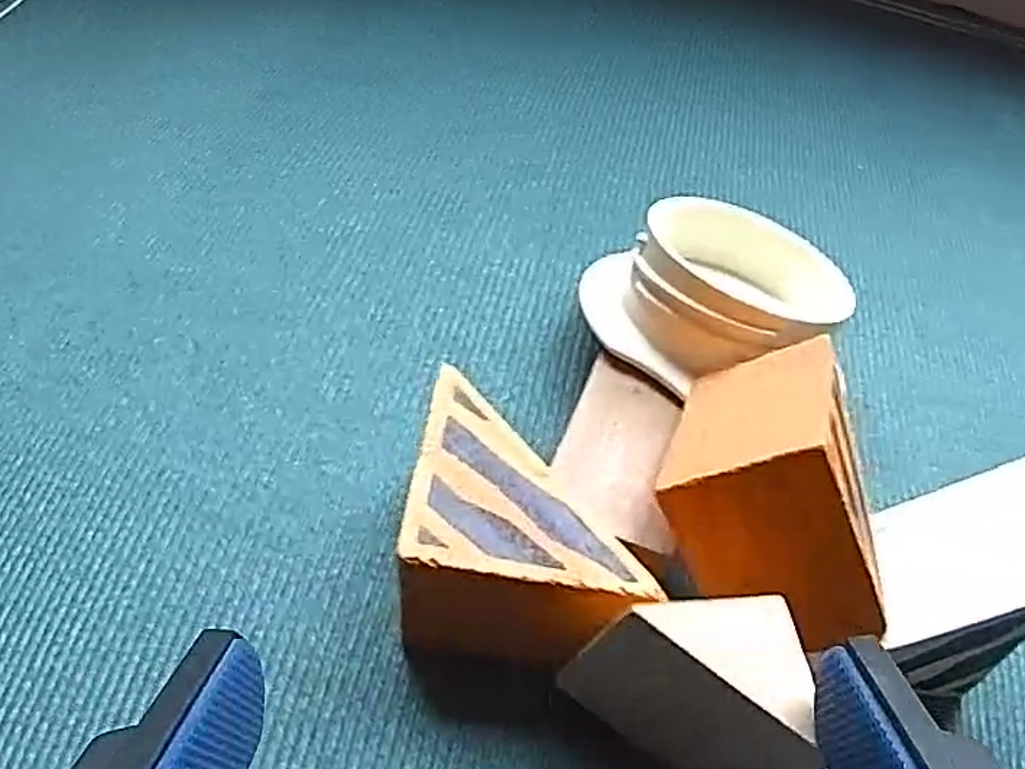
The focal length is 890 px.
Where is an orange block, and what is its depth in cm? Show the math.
Pixel: (761, 493)
Opposite edges: (669, 524), (860, 484)
Apparent size = √((860 - 669)² + (524 - 484)²) = 195 px
Actual size ≈ 3.2 cm
Depth = focal length · actual size / apparent size = 890 · 3.2 / 195 = 14.6 cm
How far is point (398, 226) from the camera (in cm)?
23.1
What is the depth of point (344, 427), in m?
0.184
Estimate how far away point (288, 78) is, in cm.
28.1
